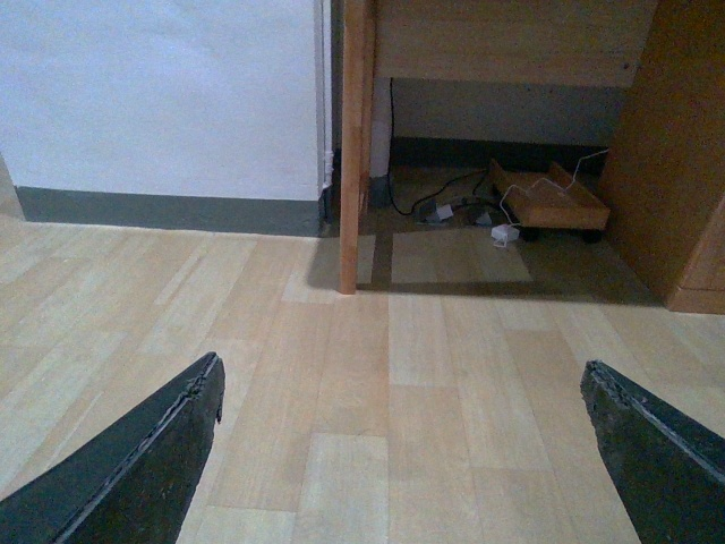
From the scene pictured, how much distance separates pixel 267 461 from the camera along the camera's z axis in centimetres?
66.4

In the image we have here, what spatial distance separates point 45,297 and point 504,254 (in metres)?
1.14

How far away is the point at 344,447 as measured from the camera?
2.260 ft

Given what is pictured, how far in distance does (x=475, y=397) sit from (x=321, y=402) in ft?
0.87

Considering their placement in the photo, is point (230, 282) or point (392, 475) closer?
point (392, 475)

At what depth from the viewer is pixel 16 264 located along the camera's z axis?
3.763 feet

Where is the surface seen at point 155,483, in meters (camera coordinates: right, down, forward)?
(-0.034, 0.034, 0.074)

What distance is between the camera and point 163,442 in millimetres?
75

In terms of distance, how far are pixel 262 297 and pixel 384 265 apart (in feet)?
1.07

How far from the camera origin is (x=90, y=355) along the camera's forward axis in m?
0.86

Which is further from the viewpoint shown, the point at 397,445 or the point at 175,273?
the point at 175,273

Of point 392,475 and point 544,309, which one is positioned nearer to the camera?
point 392,475

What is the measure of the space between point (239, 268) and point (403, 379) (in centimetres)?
54.8

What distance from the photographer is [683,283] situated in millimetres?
1014

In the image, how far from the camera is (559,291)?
42.63 inches

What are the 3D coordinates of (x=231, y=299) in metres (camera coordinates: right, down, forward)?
(-0.296, 0.049, 1.030)

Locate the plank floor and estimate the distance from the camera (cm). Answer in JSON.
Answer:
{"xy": [341, 443], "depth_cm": 69.5}

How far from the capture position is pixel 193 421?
84 mm

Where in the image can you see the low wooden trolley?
(552, 203)
